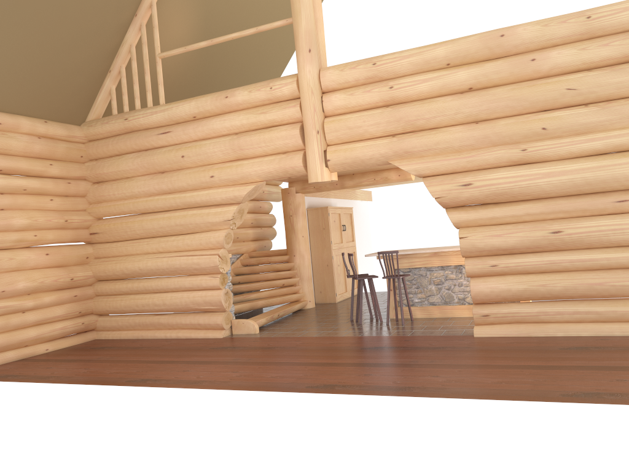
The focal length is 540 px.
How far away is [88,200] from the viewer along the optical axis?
11202mm

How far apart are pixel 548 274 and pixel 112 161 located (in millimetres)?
8275

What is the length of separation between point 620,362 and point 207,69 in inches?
430

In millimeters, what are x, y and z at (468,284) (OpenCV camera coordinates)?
(2797, 873, 9863)

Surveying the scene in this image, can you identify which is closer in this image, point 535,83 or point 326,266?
point 535,83

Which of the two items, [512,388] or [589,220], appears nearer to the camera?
[512,388]

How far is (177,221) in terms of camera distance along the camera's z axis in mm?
10361

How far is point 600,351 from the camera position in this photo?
662cm

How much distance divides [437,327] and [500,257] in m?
1.76

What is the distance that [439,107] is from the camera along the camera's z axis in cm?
826

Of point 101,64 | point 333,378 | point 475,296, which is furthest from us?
point 101,64

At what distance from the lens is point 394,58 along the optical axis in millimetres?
8555

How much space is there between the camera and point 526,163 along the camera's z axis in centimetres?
795

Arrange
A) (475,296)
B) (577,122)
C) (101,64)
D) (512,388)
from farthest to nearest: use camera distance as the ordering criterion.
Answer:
(101,64) > (475,296) > (577,122) > (512,388)

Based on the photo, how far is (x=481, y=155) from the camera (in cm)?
807

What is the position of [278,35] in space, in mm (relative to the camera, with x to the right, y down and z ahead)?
(-976, -5447, 14796)

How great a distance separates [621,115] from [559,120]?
0.76 m

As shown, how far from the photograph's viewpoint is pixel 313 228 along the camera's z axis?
45.0 feet

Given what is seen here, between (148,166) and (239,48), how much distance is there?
488 cm

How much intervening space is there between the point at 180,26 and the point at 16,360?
7446mm

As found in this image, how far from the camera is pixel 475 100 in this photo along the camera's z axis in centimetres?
804

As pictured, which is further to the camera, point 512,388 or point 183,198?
point 183,198

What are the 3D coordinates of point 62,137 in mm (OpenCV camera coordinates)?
(-4971, -1948, 10765)
